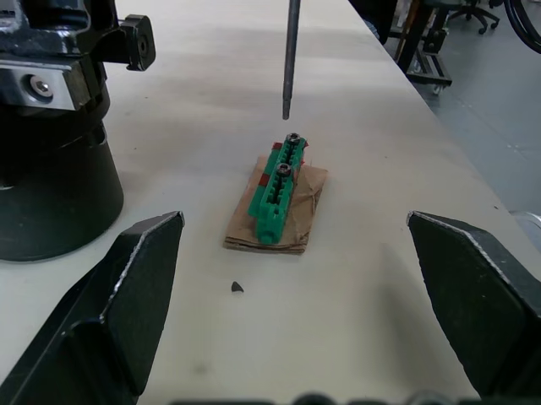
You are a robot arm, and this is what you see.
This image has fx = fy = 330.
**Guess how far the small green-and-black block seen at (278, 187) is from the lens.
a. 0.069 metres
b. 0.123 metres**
b.

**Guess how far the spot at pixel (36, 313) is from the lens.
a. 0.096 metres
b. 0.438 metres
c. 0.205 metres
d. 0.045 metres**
a.

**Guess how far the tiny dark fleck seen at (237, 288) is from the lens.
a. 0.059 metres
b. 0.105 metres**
b.

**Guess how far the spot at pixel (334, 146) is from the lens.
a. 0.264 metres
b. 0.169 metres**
b.

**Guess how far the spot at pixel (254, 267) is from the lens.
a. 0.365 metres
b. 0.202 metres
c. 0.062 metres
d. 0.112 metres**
d.

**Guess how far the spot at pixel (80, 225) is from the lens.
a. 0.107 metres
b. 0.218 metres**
a.

